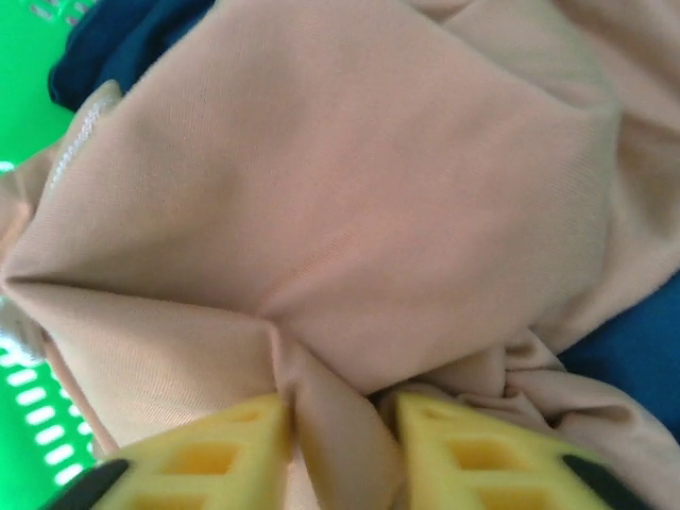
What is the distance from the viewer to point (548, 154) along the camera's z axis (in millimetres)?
83

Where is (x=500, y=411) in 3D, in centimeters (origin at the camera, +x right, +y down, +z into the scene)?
(3.7, 3.4, 9.1)

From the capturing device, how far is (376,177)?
0.307ft

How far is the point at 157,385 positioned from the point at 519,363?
8.3cm

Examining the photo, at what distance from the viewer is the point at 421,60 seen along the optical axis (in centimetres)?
8.8

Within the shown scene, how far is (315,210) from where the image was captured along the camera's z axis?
97mm

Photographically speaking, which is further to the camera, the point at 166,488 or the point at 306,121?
the point at 306,121

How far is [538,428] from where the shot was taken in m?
0.09

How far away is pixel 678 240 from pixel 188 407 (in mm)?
113

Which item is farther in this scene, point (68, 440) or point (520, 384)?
point (68, 440)

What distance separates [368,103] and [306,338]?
0.182ft

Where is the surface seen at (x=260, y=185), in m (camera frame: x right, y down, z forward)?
(-0.017, -0.017, 0.097)

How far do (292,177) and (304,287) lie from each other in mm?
26

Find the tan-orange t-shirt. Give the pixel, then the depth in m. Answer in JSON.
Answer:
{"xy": [351, 182], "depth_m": 0.095}

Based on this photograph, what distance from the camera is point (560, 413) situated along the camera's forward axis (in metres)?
0.09

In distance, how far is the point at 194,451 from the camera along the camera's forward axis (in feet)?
0.23

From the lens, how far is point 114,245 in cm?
9.6
